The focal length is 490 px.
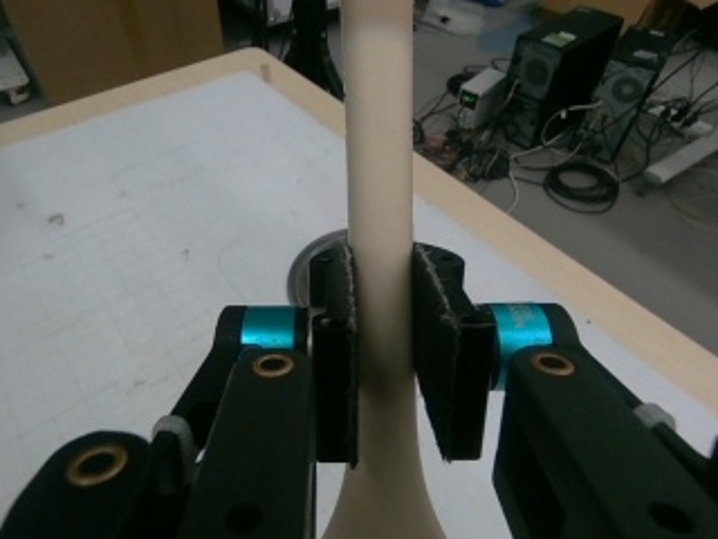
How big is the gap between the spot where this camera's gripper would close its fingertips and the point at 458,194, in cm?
45.7

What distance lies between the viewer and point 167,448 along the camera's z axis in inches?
2.36

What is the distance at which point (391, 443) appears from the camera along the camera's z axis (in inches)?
4.39

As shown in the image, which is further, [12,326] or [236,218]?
[236,218]

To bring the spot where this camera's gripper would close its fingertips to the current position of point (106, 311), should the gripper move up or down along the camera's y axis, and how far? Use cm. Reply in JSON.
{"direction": "down", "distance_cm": 2.8}

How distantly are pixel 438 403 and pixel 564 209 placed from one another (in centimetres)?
157.3

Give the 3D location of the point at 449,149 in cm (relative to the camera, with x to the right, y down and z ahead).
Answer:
(31.0, -41.4, 169.8)

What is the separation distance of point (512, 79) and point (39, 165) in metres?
1.485

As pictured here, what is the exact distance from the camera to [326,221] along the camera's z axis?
1.667ft

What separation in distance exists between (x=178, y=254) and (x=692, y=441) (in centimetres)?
45.1

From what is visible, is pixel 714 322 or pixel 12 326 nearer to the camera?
pixel 12 326

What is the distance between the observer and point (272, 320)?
3.40 inches

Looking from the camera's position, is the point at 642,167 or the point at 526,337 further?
the point at 642,167

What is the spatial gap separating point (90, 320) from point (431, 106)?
169.7cm

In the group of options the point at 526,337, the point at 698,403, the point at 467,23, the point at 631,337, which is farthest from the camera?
the point at 467,23

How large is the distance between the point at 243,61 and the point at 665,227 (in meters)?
1.321

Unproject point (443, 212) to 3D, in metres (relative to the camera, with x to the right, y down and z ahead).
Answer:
(0.088, -0.061, 0.523)

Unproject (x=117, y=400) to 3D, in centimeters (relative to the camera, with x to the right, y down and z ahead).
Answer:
(-18.5, 10.1, 36.2)

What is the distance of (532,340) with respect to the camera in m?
0.082

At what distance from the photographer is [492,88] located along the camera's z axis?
66.49 inches

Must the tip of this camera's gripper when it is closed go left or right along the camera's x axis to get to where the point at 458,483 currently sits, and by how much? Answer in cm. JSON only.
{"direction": "right", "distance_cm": 6.5}

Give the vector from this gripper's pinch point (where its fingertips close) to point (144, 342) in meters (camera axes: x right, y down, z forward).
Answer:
(-0.182, 0.053, 0.285)

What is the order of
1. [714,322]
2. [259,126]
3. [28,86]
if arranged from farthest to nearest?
[28,86] → [714,322] → [259,126]

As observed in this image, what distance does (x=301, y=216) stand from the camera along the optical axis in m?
0.512

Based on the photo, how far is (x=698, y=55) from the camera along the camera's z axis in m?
2.184

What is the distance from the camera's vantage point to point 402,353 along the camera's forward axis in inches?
4.27

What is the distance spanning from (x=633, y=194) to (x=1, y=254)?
167.3 centimetres
